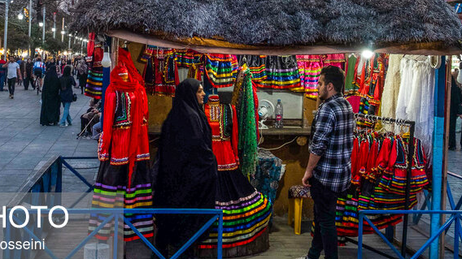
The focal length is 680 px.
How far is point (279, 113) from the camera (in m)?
8.664
